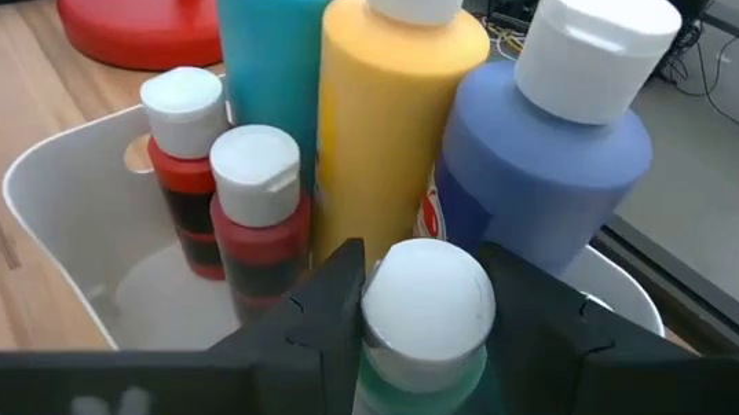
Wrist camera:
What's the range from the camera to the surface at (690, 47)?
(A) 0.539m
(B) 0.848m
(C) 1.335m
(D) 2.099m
(D)
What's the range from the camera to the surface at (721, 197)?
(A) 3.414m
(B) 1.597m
(B)
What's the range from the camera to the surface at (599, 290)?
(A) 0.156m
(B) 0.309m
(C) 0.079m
(A)
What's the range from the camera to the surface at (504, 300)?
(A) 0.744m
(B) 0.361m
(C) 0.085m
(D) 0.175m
(C)
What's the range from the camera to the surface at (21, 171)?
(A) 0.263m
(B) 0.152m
(B)
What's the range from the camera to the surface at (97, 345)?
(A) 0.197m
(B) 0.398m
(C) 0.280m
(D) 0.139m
(A)
